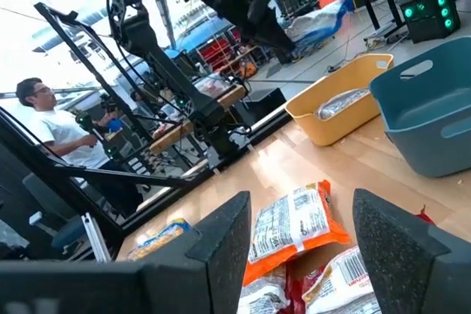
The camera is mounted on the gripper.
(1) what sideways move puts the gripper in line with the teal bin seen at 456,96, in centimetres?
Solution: 26.4 cm right
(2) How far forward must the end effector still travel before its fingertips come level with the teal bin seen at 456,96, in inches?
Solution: 13.1 in
